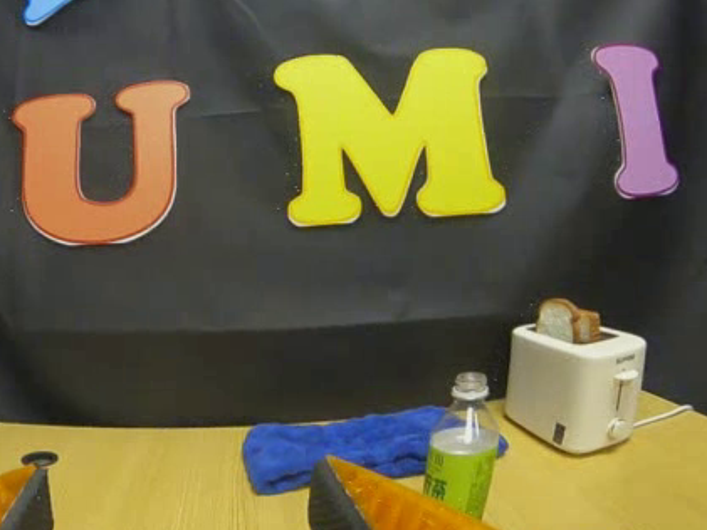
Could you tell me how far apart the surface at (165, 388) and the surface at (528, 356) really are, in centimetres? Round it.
53
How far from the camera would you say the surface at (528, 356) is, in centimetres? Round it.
70
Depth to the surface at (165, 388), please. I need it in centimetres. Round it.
75
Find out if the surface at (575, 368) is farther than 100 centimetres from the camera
no
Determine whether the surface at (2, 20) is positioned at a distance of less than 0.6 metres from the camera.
no
